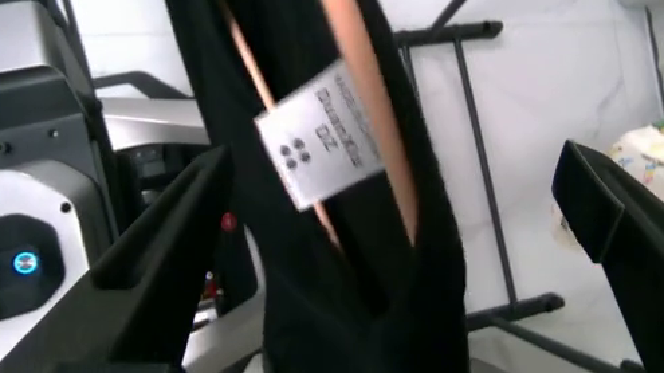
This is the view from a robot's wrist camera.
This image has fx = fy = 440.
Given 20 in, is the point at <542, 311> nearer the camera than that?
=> no
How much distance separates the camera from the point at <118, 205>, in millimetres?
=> 364
